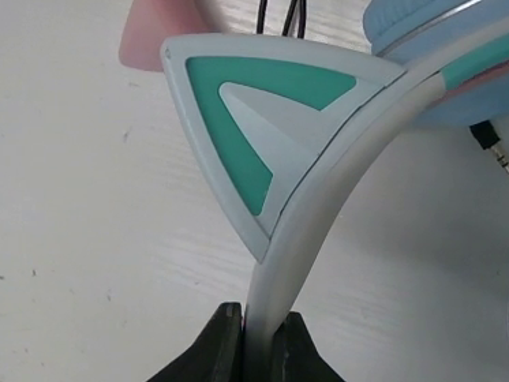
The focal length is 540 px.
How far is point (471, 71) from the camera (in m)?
0.113
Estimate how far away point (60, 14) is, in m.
0.266
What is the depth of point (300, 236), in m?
0.119
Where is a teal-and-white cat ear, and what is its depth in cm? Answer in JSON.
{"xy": [264, 103], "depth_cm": 11.4}
